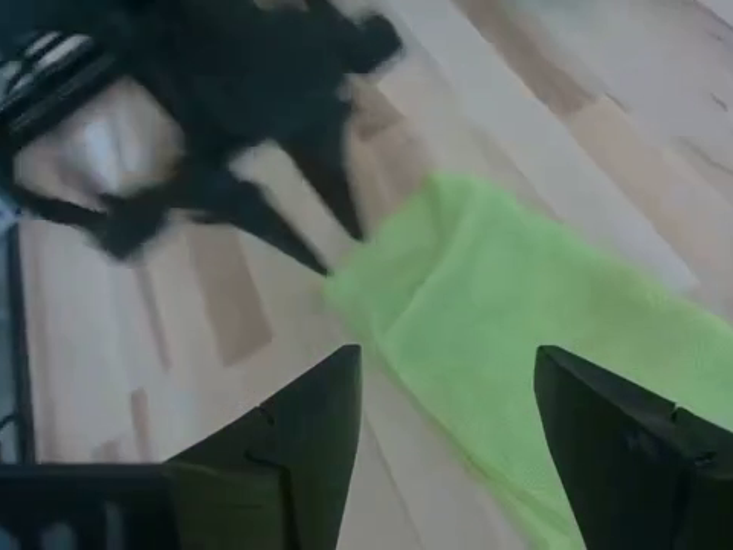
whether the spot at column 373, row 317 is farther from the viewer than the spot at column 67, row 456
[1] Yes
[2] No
2

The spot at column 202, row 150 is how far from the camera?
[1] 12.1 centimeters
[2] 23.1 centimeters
2

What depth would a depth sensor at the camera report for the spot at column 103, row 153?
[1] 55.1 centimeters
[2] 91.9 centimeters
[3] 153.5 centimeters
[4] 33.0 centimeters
1

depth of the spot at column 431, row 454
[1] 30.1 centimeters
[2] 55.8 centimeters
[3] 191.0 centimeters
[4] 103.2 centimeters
1

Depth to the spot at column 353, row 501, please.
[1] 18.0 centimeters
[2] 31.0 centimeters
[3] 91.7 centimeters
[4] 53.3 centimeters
2

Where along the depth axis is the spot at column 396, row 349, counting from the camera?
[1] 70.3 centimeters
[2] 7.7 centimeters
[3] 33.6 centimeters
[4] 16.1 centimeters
3

